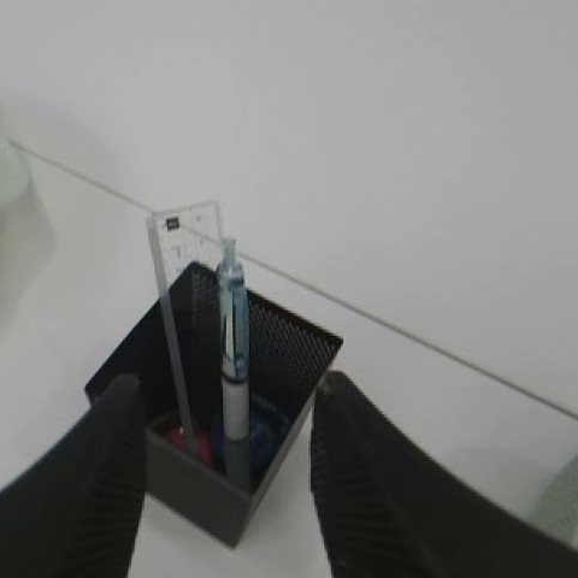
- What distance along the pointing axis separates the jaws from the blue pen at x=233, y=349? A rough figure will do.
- 0.11 metres.
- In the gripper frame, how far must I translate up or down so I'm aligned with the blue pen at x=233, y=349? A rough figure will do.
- Down by 0.06 metres.
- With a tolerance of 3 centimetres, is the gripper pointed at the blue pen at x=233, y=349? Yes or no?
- No.
